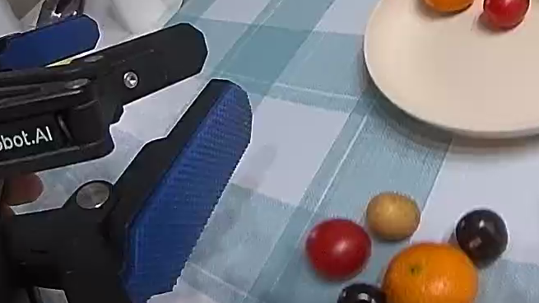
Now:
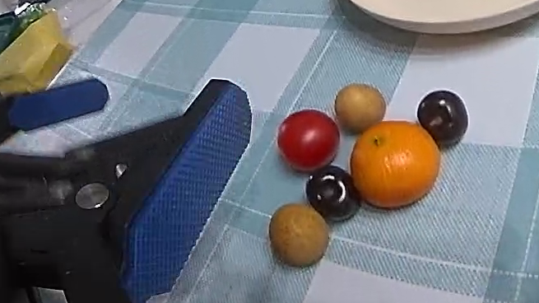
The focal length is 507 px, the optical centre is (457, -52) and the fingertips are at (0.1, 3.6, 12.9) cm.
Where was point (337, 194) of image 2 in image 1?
out of view
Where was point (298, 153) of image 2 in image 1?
[328, 263]
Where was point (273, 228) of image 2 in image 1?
out of view
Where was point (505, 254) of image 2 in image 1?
out of view
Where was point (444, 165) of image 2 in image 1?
[482, 284]
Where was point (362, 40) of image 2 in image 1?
[394, 131]
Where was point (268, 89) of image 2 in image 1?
[294, 178]
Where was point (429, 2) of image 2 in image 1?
[467, 101]
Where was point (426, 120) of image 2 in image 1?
[465, 241]
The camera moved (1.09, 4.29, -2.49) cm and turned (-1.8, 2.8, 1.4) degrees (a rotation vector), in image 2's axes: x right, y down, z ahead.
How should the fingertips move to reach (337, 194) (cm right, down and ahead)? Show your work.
In image 1: out of view, so can't triangulate
Depth by eye ≈ 20.2 cm
Right of the camera ≈ -5.4 cm
Down from the camera ≈ 10.9 cm
From the fingertips = (right, down, depth) - fingertips = (-5.4, 10.9, 20.2) - (0.1, 3.6, 12.9) = (-5.5, 7.3, 7.3) cm
Between the fingers? no
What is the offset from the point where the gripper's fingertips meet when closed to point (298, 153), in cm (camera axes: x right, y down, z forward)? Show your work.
In image 1: (328, 263)
Lens distortion: too large to triangulate
Depth by eye ≈ 22.3 cm
Right of the camera ≈ -7.7 cm
Down from the camera ≈ 9.9 cm
From the fingertips = (right, down, depth) - fingertips = (-7.7, 9.9, 22.3) - (0.1, 3.6, 12.9) = (-7.8, 6.3, 9.4) cm
Between the fingers? no
